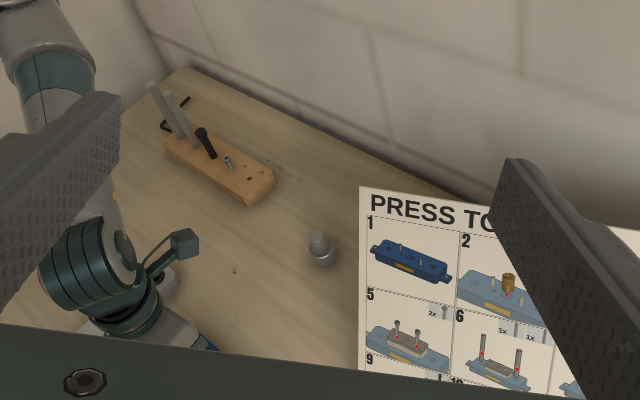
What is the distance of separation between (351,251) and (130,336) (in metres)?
0.393

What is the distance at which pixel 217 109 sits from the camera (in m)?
1.214

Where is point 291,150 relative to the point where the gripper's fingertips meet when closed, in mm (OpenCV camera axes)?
(-48, -74, 879)

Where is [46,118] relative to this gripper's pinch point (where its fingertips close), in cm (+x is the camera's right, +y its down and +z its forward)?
(-26.2, -6.5, 38.2)

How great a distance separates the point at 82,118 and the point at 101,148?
1.4cm

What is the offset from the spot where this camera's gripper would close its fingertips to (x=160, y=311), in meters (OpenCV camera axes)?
(-0.160, 0.127, 0.413)

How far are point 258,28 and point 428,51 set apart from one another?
1.206ft

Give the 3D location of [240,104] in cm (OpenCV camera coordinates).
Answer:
(-15.7, -18.9, 120.6)

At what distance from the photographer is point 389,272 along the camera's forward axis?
2.159ft

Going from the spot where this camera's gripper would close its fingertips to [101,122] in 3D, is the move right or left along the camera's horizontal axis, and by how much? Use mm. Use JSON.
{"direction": "left", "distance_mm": 62}

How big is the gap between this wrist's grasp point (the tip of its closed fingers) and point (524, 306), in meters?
0.457

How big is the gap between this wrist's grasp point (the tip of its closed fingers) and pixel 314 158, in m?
0.854

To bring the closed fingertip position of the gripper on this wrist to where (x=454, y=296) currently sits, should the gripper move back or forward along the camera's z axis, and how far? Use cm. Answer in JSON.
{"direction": "forward", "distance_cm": 42.4}

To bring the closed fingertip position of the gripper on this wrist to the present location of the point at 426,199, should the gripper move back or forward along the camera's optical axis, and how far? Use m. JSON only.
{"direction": "forward", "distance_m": 0.399}

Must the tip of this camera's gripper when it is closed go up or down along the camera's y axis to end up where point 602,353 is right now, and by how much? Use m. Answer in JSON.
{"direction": "down", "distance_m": 0.047}

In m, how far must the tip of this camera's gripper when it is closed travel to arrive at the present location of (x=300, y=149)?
0.878

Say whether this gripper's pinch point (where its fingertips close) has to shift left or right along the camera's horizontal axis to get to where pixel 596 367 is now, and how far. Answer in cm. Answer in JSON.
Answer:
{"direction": "right", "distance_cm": 6.3}

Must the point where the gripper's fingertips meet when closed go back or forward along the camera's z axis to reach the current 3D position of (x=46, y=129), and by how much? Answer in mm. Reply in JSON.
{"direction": "back", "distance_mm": 47}

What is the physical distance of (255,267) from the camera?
0.941 metres

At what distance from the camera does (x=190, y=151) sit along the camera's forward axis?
1.109 meters
